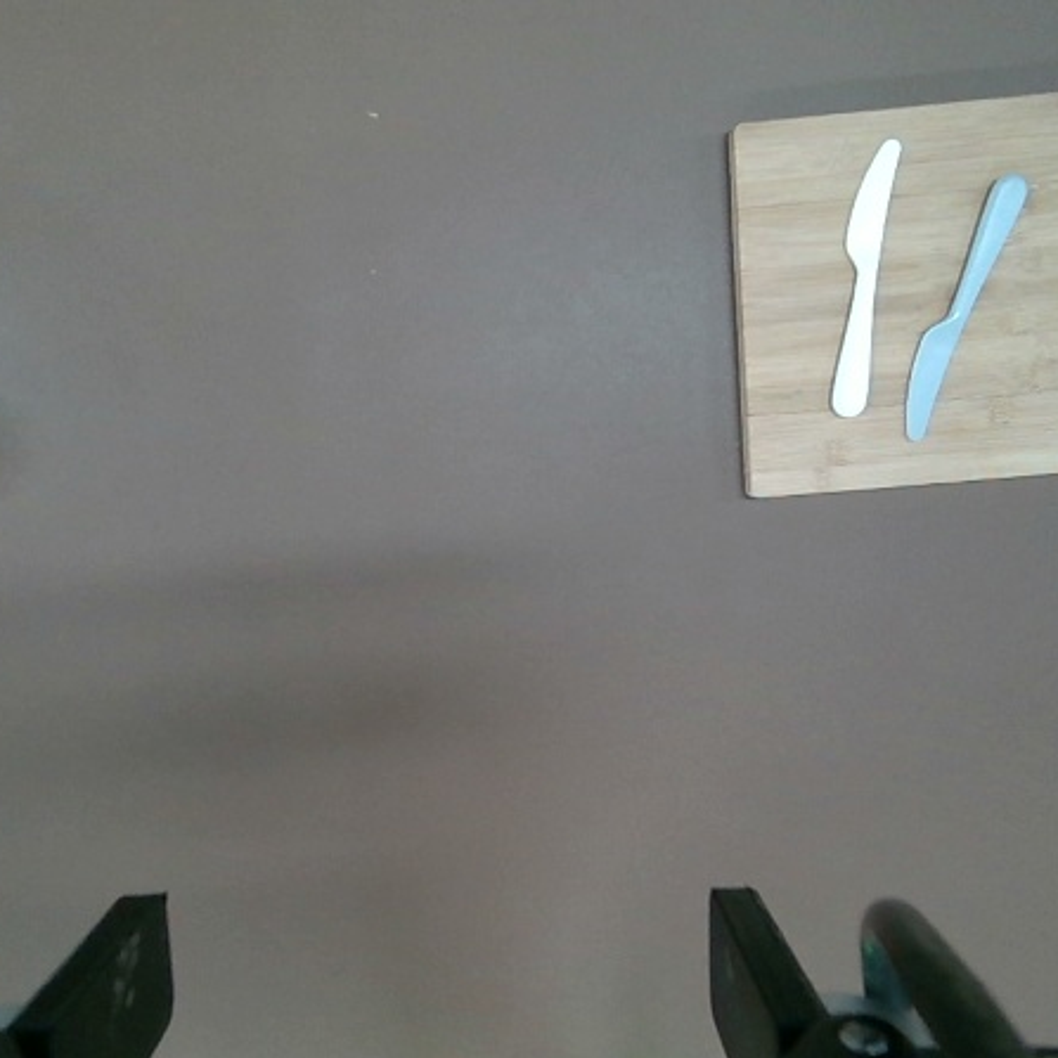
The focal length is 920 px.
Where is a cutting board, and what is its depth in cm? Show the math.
Location: (1040, 396)
Opposite edges: (983, 102), (1015, 475)
Apparent span = √((1015 - 983)² + (475 - 102)²) = 374 px
Physical span ≈ 24.0 cm
Distance = focal length × physical span / apparent span = 920 × 24.0 / 374 = 59.0 cm
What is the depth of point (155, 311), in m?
0.615
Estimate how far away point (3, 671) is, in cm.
65.7
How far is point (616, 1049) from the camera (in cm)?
69.7
